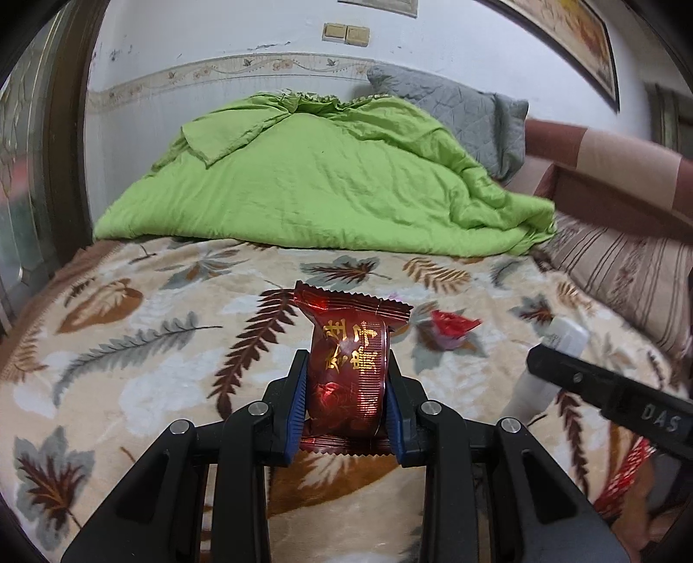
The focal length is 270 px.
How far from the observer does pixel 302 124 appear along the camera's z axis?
0.59 meters

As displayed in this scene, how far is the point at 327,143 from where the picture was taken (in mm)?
601

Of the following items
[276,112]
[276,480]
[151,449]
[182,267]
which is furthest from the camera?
[276,112]

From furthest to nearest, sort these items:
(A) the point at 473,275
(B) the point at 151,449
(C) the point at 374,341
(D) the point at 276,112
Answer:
(D) the point at 276,112 > (A) the point at 473,275 > (C) the point at 374,341 > (B) the point at 151,449

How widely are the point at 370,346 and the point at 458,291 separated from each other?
0.36 metres

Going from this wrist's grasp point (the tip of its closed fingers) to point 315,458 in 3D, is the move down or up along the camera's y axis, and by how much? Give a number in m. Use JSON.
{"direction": "down", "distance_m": 0.088}

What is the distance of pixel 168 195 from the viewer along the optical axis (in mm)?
449

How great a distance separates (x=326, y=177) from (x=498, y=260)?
45.9cm

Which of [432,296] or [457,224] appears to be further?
[457,224]

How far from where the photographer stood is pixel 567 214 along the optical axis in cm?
70.5

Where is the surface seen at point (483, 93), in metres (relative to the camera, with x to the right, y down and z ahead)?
(0.534, -0.754, 0.717)

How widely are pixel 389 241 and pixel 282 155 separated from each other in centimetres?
30.9

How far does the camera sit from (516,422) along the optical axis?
6.1 cm

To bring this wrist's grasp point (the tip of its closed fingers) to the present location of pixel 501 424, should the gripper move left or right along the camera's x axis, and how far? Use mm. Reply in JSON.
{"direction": "right", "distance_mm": 47}

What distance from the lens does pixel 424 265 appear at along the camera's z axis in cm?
50.4

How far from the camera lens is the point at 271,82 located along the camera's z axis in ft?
2.20

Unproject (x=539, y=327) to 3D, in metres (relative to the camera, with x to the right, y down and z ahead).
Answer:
(0.309, 0.062, 0.340)

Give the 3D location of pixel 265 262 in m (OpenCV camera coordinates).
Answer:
(-0.137, -0.045, 0.441)

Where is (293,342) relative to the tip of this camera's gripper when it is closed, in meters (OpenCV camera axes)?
(-0.057, 0.024, 0.153)

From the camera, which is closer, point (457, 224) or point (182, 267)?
point (182, 267)

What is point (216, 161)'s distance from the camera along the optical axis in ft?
1.63

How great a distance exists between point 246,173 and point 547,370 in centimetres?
58.7

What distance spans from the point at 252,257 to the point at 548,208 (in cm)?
74.3

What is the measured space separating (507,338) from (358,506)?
0.941 feet

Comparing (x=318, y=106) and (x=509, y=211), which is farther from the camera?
(x=318, y=106)

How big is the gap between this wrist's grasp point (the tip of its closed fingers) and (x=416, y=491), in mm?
120

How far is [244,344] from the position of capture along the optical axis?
267 millimetres
